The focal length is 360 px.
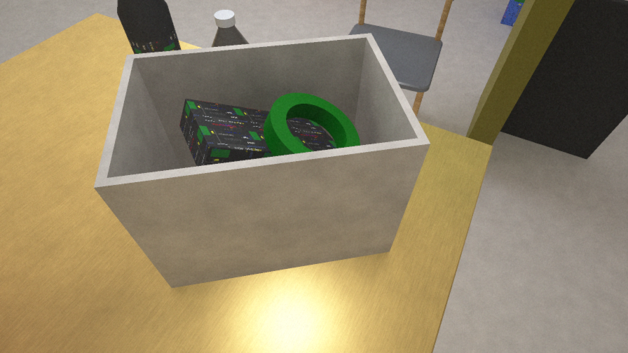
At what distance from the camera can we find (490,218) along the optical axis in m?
1.627

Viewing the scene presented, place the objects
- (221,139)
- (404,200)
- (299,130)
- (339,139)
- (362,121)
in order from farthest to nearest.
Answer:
(362,121), (299,130), (339,139), (404,200), (221,139)

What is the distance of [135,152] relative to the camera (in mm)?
384

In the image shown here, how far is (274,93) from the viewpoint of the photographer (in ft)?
1.626

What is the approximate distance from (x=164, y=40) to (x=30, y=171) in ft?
1.020

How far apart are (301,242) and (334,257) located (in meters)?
0.073

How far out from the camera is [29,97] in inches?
28.08

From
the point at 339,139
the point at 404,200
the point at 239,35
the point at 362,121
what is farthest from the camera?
the point at 239,35

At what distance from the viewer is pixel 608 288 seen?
142.7 centimetres

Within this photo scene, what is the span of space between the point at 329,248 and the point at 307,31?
2438mm

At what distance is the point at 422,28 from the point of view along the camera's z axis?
104.97 inches

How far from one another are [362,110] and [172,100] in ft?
0.856

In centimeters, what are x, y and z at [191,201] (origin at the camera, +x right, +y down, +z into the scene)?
(-11.6, 2.4, 34.0)

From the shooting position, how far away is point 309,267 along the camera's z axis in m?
0.494

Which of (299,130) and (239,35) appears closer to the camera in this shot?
(299,130)

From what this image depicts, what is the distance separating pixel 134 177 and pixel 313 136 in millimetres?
226

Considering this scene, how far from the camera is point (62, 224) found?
531mm

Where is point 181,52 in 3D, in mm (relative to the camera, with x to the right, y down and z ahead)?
(-159, -149, 429)

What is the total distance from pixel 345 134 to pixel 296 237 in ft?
0.444

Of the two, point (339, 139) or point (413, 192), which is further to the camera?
point (413, 192)

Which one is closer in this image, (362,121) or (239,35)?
(362,121)

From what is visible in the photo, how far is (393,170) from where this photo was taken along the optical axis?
1.183 ft

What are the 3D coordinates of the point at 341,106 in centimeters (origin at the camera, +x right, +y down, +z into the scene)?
(4.1, -10.5, 53.6)
